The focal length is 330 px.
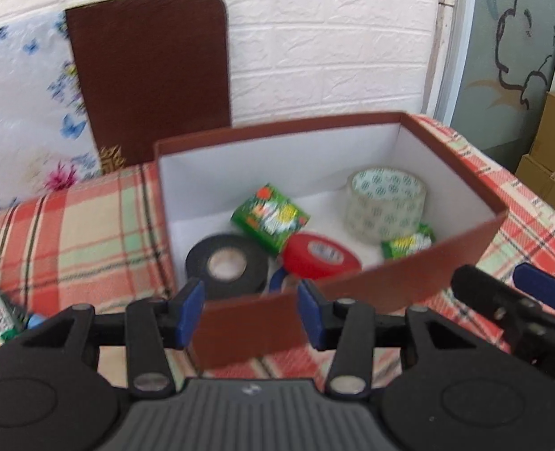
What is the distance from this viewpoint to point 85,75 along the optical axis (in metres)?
0.329

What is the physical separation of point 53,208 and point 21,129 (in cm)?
11.6

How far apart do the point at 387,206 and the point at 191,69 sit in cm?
29.9

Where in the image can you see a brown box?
(347, 292)

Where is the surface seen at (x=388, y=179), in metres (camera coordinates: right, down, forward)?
(0.128, -0.052, 0.367)

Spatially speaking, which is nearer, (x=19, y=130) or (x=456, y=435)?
(x=456, y=435)

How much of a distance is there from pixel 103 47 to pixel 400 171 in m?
0.381

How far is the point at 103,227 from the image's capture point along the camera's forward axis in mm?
338

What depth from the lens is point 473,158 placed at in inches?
19.07

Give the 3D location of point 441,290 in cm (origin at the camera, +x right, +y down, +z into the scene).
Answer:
(16.2, 6.4, 29.6)

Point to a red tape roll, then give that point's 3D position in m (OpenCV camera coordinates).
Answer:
(320, 256), at (0.037, 0.027, 0.281)

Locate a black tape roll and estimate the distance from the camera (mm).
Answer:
[227,265], 294 mm

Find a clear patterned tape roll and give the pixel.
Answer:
(385,202)

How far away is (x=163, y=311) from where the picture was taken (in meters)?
0.097

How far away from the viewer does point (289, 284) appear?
0.276m

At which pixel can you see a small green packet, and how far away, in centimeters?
(407, 243), 32.1 centimeters

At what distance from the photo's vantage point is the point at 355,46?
511mm

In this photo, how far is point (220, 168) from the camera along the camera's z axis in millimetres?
320

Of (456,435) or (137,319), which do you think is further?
(137,319)

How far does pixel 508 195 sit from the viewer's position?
417 mm

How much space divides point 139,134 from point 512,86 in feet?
3.491

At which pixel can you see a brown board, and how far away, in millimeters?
(151, 68), 368 millimeters

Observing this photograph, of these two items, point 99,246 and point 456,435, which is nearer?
point 456,435
